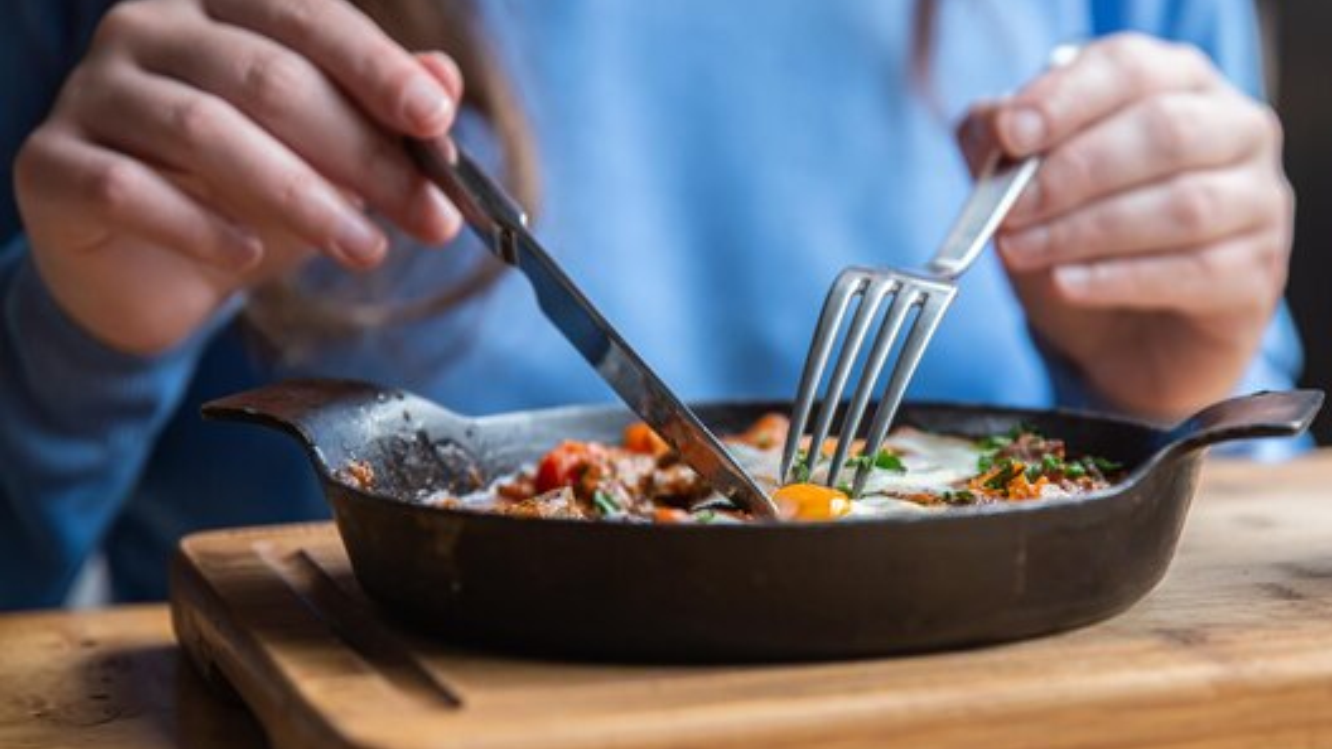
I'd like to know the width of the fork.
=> 2.8 cm
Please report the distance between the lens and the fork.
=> 75.2 cm
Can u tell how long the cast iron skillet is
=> 23.1 cm
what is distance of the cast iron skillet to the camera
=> 60.3 cm
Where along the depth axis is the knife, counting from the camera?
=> 70.4 cm
